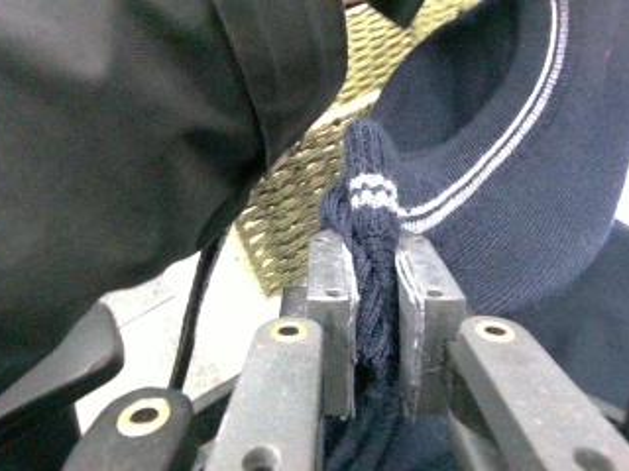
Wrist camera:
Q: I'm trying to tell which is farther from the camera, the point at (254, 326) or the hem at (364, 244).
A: The point at (254, 326)
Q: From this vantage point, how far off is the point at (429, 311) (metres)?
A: ~0.076 metres
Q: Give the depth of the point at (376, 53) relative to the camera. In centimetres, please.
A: ~57.4 centimetres
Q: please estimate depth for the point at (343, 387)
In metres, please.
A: ~0.080 metres
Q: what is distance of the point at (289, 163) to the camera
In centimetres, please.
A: ~28.2 centimetres
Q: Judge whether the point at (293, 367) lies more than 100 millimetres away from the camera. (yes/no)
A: No
